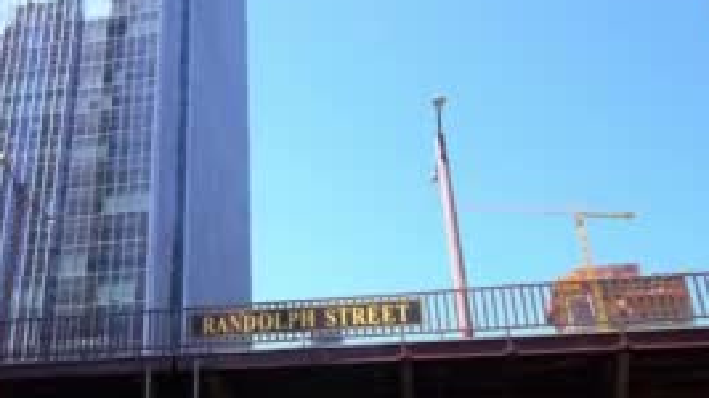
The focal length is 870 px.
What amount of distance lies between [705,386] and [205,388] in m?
9.34

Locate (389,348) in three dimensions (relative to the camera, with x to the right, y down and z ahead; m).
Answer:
(0.57, 2.77, 16.39)

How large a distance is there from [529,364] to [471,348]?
113cm

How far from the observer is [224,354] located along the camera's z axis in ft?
54.8

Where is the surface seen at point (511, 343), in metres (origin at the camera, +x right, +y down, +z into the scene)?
(2.68, 2.60, 16.31)

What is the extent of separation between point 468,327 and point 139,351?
250 inches

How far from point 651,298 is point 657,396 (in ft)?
6.10

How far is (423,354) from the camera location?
53.6 feet

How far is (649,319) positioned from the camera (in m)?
16.7

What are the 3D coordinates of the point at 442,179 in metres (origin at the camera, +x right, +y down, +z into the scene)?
(2.75, -0.63, 30.43)

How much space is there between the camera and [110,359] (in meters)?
16.6

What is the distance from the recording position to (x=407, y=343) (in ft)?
53.9

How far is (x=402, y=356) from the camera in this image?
16.2 metres

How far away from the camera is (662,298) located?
1761 cm

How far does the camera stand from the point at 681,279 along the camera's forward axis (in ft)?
56.4

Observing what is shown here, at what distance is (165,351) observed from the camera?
55.0 feet
